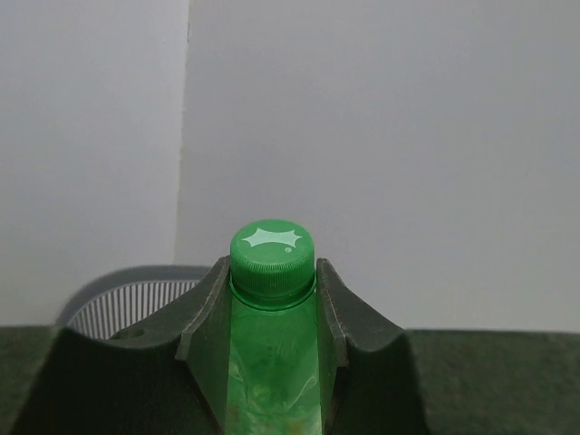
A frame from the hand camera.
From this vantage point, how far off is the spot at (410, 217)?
The spot at (410, 217) sits about 42.4 centimeters away.
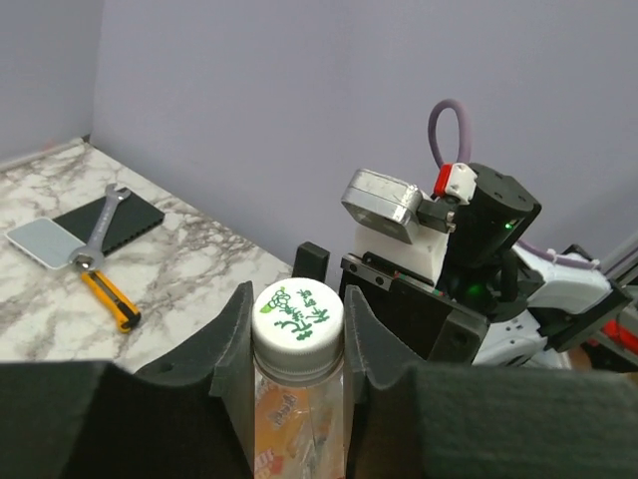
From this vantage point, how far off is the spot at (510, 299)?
The spot at (510, 299) sits about 33.2 centimeters away.
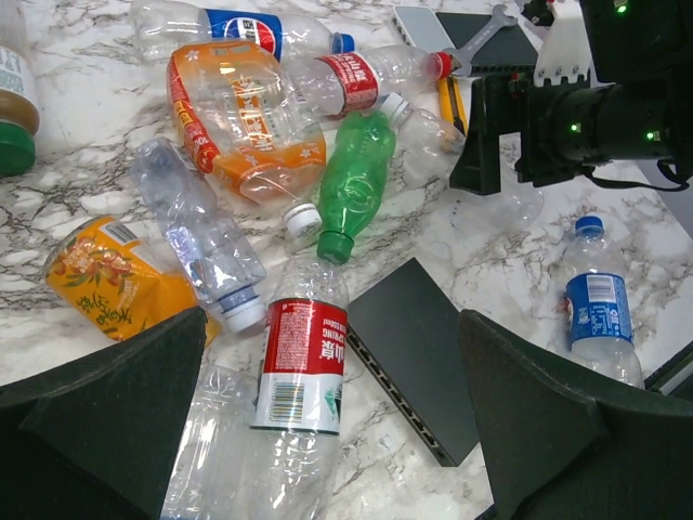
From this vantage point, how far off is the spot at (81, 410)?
The spot at (81, 410) sits about 8.1 centimeters away.
